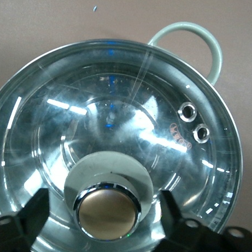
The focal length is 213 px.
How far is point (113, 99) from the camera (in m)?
0.205
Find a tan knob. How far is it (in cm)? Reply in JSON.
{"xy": [108, 211], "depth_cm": 13.4}
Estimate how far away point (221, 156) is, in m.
0.189
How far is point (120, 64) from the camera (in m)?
0.180
